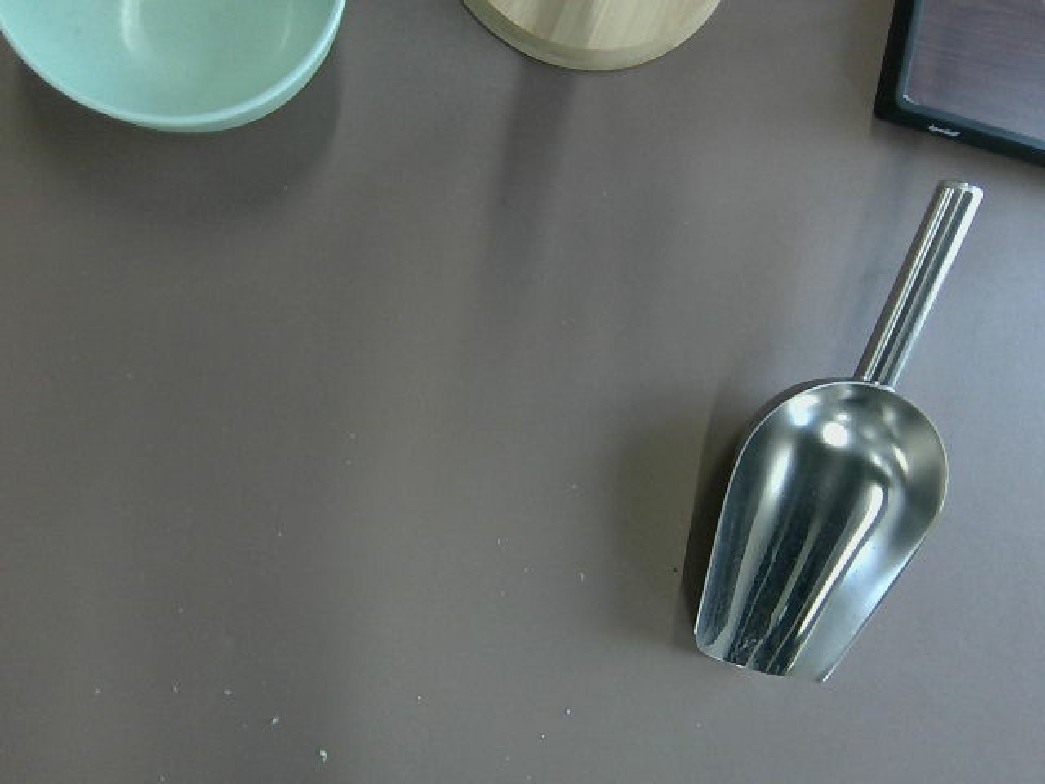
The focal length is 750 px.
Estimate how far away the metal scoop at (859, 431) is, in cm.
34.2
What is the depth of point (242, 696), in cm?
33.8
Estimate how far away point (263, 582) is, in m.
0.339
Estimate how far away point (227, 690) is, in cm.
33.7
